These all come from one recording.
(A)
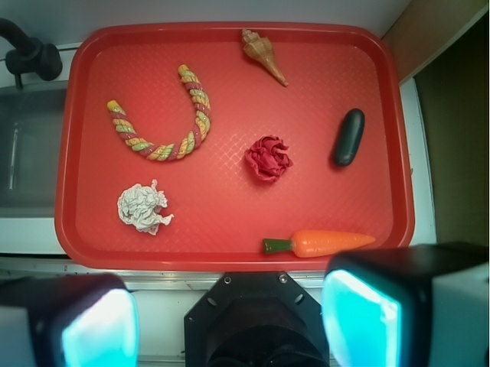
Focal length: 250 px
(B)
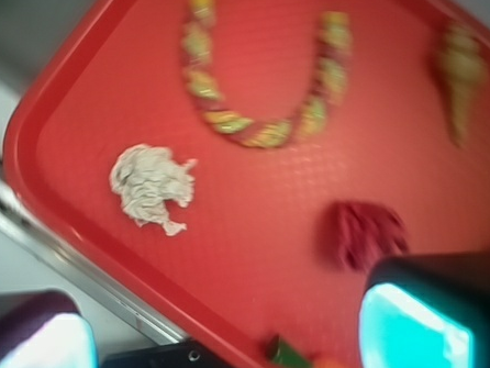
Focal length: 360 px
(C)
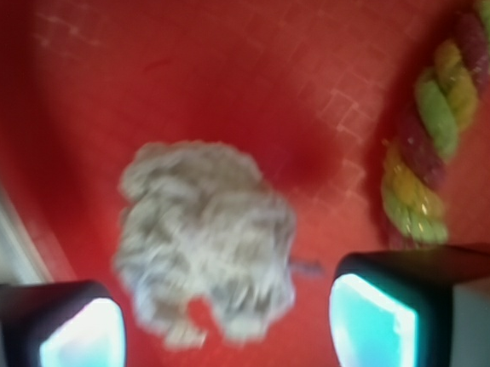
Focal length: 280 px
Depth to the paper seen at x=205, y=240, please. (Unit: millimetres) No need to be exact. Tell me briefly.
That's 58 mm.
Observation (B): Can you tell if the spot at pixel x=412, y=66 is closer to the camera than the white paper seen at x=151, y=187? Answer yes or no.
No
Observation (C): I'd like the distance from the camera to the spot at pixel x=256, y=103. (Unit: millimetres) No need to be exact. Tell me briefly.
I'd say 89 mm.
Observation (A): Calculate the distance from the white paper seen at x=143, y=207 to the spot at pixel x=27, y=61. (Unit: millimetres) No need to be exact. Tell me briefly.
approx 237 mm
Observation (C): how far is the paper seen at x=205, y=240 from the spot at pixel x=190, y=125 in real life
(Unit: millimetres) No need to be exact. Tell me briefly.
It comes to 47 mm.
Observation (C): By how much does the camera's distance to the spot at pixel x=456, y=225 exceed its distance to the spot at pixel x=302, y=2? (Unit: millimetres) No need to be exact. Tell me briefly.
by 25 mm
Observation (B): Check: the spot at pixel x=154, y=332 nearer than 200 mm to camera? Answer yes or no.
No
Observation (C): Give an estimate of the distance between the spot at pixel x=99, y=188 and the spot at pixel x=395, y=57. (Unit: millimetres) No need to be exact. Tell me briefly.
It comes to 108 mm.
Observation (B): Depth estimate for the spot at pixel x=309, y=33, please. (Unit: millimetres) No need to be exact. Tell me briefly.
The depth is 255 mm.
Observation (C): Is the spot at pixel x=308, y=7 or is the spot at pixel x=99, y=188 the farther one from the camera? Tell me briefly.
The more distant is the spot at pixel x=99, y=188.
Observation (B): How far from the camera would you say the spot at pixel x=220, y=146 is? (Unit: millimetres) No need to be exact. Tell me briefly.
Depth: 252 mm.
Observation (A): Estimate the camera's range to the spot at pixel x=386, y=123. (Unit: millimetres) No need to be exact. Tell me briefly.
It's about 301 mm away.
